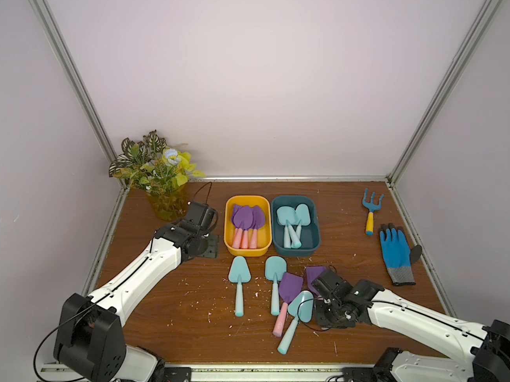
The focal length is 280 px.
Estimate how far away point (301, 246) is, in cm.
96.2
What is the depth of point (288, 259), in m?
0.980
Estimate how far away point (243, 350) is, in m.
0.806
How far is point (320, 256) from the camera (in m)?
0.990
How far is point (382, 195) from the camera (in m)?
1.151
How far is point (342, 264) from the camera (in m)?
0.971
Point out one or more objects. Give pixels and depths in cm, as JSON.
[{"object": "teal shovel eleventh", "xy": [302, 211], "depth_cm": 108.9}, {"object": "dark teal storage box", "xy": [311, 238], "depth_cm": 102.7}, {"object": "purple shovel pink handle", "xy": [257, 215], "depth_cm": 109.0}, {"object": "blue grey garden glove", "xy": [399, 256], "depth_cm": 97.9}, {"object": "potted green plant vase", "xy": [164, 173], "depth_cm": 99.0}, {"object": "blue yellow garden rake", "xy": [371, 206], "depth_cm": 112.7}]
